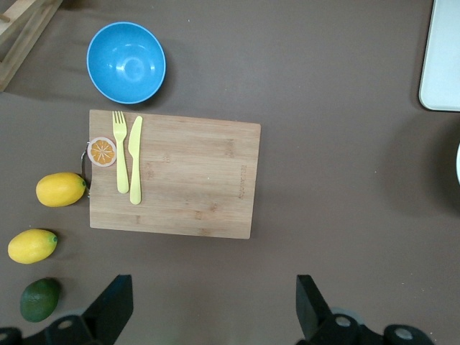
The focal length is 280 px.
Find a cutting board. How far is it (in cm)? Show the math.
Pixel: (198, 162)
Endpoints: (92, 168), (255, 182)
Apparent size = sqrt((255 - 92)**2 + (182 - 168)**2) = 164 px
Real size ~ 32.3 cm
Depth = focal length * real size / apparent size = 280 * 32.3 / 164 = 55.1 cm
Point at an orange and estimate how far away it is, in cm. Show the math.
Pixel: (101, 150)
Endpoints: (101, 137), (101, 166)
Apparent size = 166 - 137 = 29 px
Real size ~ 5.6 cm
Depth = focal length * real size / apparent size = 280 * 5.6 / 29 = 54.1 cm
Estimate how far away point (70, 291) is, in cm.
59.7
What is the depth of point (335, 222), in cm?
59.3
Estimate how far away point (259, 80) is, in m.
0.539
